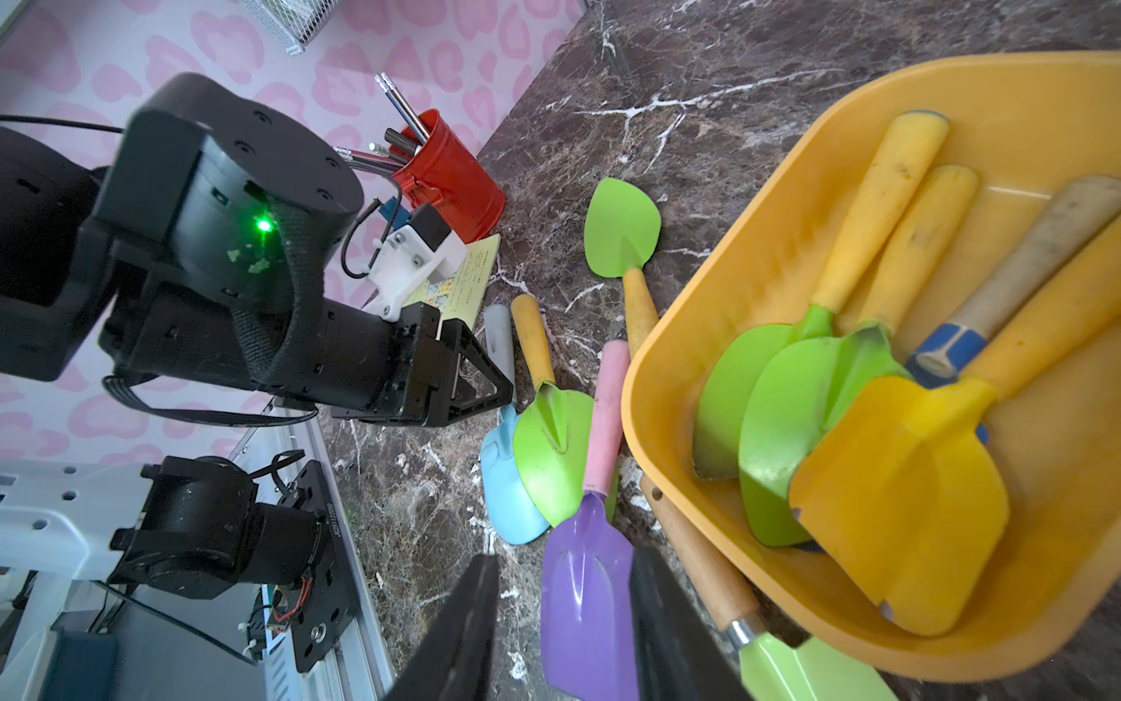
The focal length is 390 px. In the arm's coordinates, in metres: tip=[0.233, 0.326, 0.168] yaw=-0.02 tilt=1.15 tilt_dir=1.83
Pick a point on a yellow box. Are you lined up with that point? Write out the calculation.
Yellow box: at (747, 254)
Going straight down, the gripper lands at: (713, 614)
Offset right in the image ≈ 0.067 m
Offset up in the image ≈ 0.159 m
Image right, in the arm's axes = (cos(yaw), sin(yaw)) = (cos(-0.02), sin(-0.02)) = (1.000, -0.020)
Image up, in the arm's axes = (-sin(yaw), cos(yaw)) = (0.020, 1.000)
Move = offset right * image right + offset up * image up = 0.067 * (1.000, -0.020) + 0.159 * (0.020, 1.000) = (0.070, 0.158) m
Goal = tip + move = (0.233, 0.326) + (0.070, 0.158) = (0.303, 0.484) m
Length of the move = sqrt(0.070^2 + 0.158^2) = 0.173 m
Lined up (within 0.02 m)? 0.173 >= 0.02, so no
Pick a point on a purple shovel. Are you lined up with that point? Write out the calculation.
Purple shovel: at (587, 607)
Going straight down, the gripper lands at: (713, 614)
Offset right in the image ≈ -0.064 m
Offset up in the image ≈ 0.005 m
Image right, in the arm's axes = (cos(yaw), sin(yaw)) = (cos(-0.02), sin(-0.02)) = (1.000, -0.020)
Image up, in the arm's axes = (-sin(yaw), cos(yaw)) = (0.020, 1.000)
Move = offset right * image right + offset up * image up = -0.064 * (1.000, -0.020) + 0.005 * (0.020, 1.000) = (-0.064, 0.006) m
Goal = tip + move = (0.233, 0.326) + (-0.064, 0.006) = (0.169, 0.332) m
Length of the move = sqrt((-0.064)^2 + 0.006^2) = 0.064 m
Lined up (within 0.02 m)? 0.064 >= 0.02, so no
